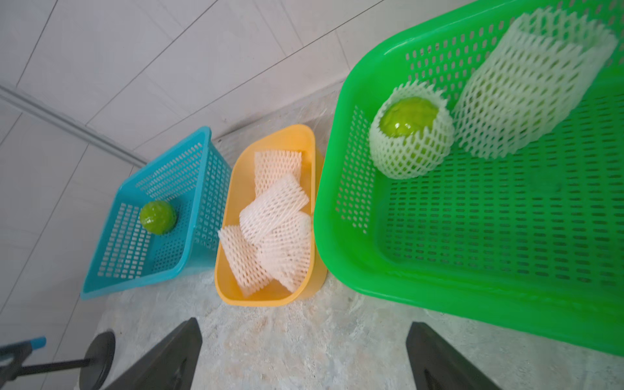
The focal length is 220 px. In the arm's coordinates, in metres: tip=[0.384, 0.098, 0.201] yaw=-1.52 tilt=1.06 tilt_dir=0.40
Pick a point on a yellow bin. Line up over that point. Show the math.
Yellow bin: at (295, 137)
Where the gripper would land: (393, 333)
Gap right in the image ≈ -0.091 m
Gap up in the image ≈ 0.258 m
Image right, in the arm's axes = (cos(yaw), sin(yaw)) = (cos(-1.52), sin(-1.52)) = (0.051, -0.999)
Image up, in the arm's axes = (-sin(yaw), cos(yaw)) = (0.999, 0.051)
Move = gap right · image right + gap up · image up = -0.091 · (0.051, -0.999) + 0.258 · (0.999, 0.051) = (0.253, 0.104) m
Target = tip + move = (0.384, 0.098) + (0.253, 0.104) = (0.637, 0.202) m
Distance to move = √(0.253² + 0.104²) = 0.274 m
Lined up to begin with (within 0.02 m)? 0.274 ≥ 0.02, so no
